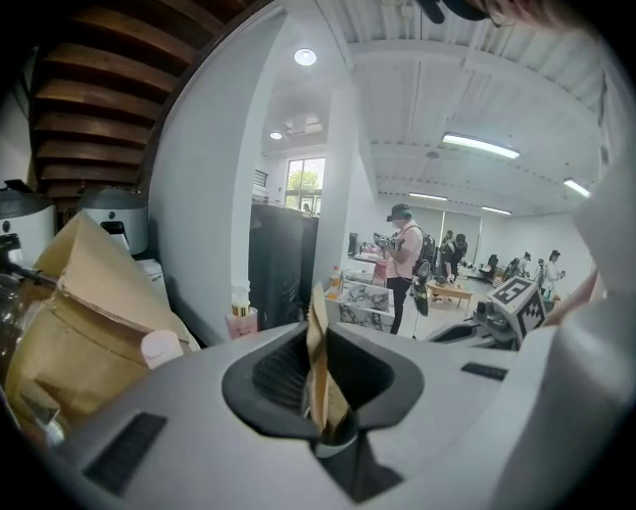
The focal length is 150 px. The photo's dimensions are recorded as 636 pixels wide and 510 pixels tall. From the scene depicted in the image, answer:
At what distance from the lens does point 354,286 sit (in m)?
1.30

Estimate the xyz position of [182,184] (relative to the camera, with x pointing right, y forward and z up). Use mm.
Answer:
(-853, 724, 435)

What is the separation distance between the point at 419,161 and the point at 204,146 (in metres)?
3.90

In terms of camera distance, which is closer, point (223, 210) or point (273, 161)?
point (223, 210)

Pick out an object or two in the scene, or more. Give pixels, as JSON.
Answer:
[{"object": "tan toothbrush pack", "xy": [318, 349]}]

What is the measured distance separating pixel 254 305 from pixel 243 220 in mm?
556

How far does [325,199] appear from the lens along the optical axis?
1285mm

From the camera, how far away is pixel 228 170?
0.53m

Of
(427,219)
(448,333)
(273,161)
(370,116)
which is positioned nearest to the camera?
(448,333)

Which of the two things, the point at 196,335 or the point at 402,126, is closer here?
the point at 196,335

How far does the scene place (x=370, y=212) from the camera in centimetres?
536.3

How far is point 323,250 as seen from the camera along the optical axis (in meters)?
1.36

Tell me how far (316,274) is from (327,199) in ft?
2.22

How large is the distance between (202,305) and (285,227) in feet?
2.28

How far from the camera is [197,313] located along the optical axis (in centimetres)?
81.3

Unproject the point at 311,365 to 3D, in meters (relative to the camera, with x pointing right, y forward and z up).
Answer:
(-0.005, 0.100, -0.082)

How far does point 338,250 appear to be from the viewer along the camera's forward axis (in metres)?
1.30

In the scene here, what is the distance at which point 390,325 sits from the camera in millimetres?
797
